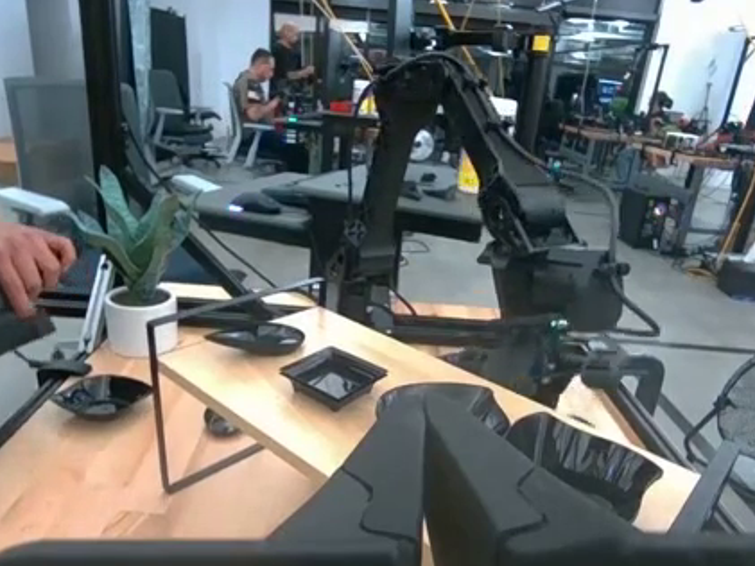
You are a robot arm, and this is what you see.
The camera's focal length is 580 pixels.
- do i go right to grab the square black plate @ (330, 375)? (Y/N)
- N
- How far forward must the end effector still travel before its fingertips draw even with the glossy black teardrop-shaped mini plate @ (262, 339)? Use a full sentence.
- To be level with the glossy black teardrop-shaped mini plate @ (262, 339), the gripper must still advance 36.9cm.
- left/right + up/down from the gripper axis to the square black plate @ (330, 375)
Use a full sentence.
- The sideways and vertical offset from the gripper's axis to the square black plate @ (330, 375) is 4.1cm left and 14.7cm down.
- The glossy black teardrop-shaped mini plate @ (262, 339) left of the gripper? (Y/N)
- Y
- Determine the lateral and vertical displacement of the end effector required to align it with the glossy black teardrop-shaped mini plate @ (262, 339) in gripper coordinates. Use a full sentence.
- Aligning the claw with the glossy black teardrop-shaped mini plate @ (262, 339) in gripper coordinates takes 10.3cm left and 13.7cm down.
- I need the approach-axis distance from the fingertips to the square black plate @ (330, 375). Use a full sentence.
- The approach-axis offset between the TCP and the square black plate @ (330, 375) is 31.9cm.
